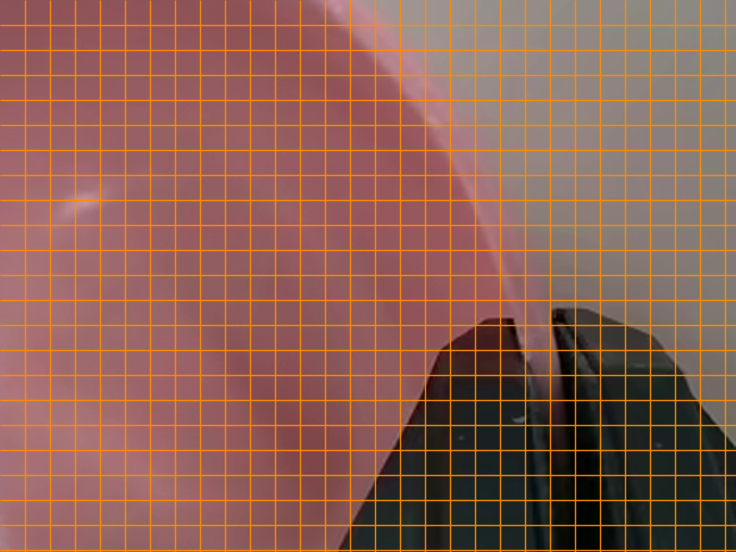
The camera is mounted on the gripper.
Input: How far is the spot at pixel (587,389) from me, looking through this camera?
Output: 7.5 cm
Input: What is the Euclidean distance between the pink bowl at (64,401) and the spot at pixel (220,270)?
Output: 3.7 cm
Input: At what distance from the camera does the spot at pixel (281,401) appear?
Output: 13.7 cm
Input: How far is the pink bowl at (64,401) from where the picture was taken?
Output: 15.3 cm
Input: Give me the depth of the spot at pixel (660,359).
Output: 7.7 cm
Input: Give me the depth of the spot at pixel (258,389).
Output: 13.9 cm
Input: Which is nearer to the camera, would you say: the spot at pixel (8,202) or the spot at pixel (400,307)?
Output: the spot at pixel (400,307)
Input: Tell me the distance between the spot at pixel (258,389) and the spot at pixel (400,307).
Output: 2.8 cm
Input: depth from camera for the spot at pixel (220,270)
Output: 13.9 cm
